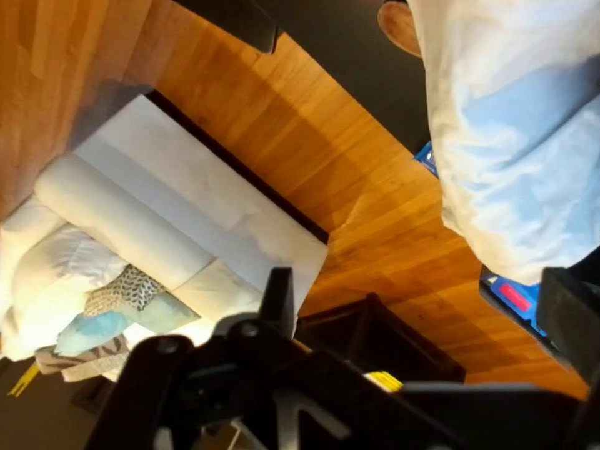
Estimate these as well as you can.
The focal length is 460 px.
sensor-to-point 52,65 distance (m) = 2.14
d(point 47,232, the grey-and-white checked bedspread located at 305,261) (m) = not visible
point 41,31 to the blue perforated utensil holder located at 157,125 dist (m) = not found
